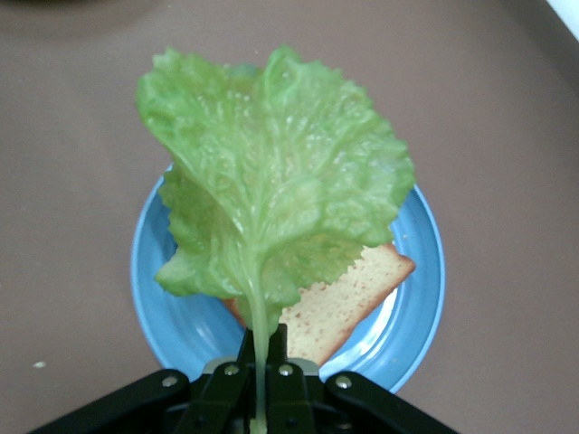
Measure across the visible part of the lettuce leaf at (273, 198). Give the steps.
True size ~ 10.9 cm
Edge pixels: (150, 70), (343, 272)
Size in the image = sqrt((343 - 150)**2 + (272 - 70)**2) = 279 px
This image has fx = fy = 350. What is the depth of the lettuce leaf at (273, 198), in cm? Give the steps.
Distance from the camera = focal length * true size / size in the image = 350 * 10.9 / 279 = 13.7 cm
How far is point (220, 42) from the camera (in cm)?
28.6
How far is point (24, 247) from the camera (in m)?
0.218
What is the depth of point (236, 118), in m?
0.131
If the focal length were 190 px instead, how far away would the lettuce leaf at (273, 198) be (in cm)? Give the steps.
Distance from the camera = focal length * true size / size in the image = 190 * 10.9 / 279 = 7.4 cm
